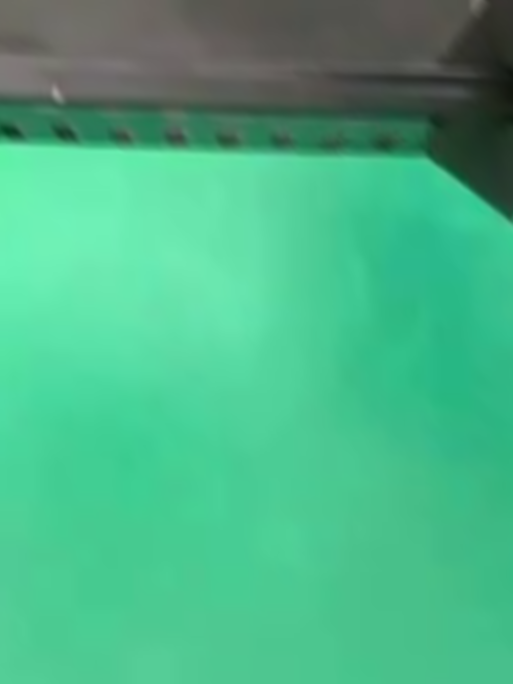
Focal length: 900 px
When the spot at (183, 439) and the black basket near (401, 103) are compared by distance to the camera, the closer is the black basket near (401, 103).
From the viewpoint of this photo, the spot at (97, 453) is 30.1 cm away.
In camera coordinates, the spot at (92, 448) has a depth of 30.2 cm.
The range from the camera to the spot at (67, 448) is 30.4 cm.
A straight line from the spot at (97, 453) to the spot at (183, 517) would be 3.5 cm long.
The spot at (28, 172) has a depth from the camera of 32.3 cm.
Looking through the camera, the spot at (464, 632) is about 26.7 cm away.
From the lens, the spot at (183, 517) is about 29.2 cm away.
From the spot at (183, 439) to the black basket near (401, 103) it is 21.9 cm.
